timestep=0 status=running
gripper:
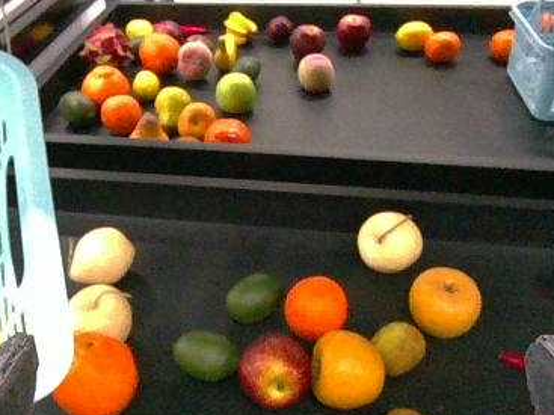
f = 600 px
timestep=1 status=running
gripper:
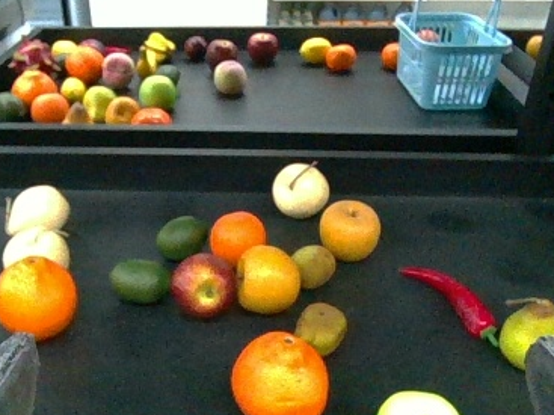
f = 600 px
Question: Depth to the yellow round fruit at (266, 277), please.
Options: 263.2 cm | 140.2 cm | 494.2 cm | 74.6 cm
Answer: 74.6 cm

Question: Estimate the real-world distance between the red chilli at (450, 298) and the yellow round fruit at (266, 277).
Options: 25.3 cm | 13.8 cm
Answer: 25.3 cm

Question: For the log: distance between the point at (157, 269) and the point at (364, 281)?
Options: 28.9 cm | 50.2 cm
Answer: 28.9 cm

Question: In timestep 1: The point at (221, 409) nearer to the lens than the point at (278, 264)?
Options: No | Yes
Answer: Yes

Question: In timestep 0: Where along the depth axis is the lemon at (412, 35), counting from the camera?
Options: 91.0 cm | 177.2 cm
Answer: 177.2 cm

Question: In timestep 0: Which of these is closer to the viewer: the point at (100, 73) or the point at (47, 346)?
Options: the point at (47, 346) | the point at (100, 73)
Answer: the point at (47, 346)

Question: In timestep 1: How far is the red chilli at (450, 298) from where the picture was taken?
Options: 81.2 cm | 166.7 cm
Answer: 81.2 cm

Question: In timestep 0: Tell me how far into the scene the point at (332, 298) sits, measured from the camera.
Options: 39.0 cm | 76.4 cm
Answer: 76.4 cm

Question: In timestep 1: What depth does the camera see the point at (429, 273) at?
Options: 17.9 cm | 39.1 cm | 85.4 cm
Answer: 85.4 cm

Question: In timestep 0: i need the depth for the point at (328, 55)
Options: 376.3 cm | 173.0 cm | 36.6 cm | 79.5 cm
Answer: 173.0 cm

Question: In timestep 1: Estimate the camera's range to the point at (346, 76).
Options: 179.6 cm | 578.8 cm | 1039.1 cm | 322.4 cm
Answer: 179.6 cm

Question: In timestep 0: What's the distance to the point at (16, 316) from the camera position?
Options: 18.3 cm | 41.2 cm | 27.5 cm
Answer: 41.2 cm

